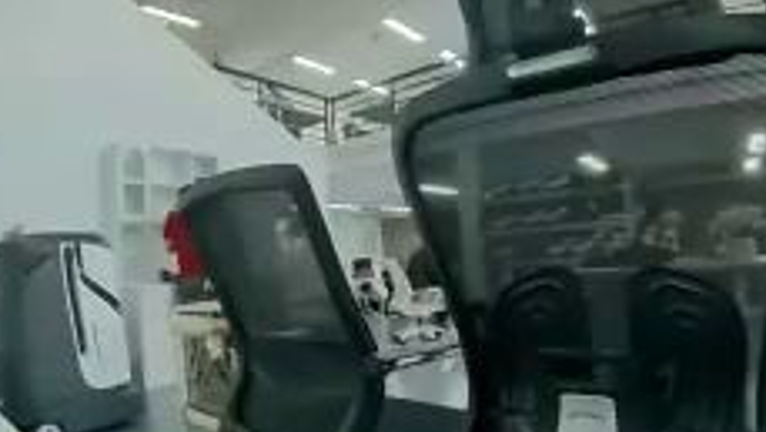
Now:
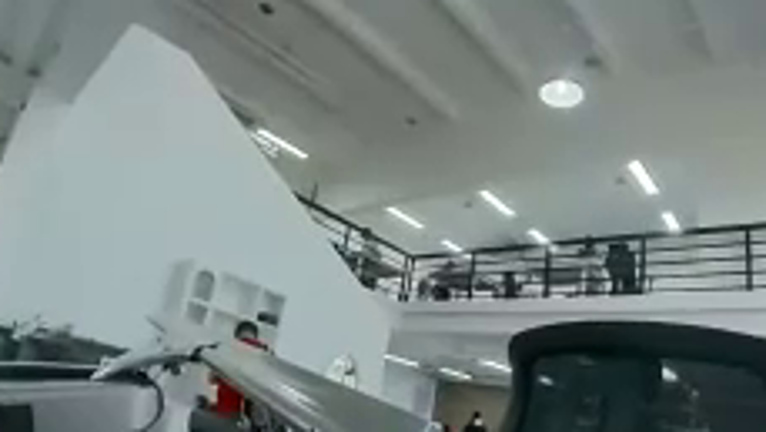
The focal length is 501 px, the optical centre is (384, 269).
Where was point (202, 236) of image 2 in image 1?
[118, 117]
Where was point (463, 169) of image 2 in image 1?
[362, 0]
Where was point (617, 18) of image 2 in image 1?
out of view
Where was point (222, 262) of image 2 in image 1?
[147, 139]
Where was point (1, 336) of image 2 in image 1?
out of view
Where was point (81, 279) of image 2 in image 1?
[15, 189]
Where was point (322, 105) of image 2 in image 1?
out of view
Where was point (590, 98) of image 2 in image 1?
out of view
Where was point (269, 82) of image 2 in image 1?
out of view
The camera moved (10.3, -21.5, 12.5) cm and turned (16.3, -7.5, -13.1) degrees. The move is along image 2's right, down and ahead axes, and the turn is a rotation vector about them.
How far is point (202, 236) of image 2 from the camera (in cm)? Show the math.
Match in image 1: (118, 117)
Lens distortion: too large to triangulate
Estimated depth ≈ 393.7 cm
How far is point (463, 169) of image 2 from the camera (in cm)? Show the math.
Match in image 1: (362, 0)
Lens distortion: too large to triangulate
Estimated depth ≈ 681.0 cm
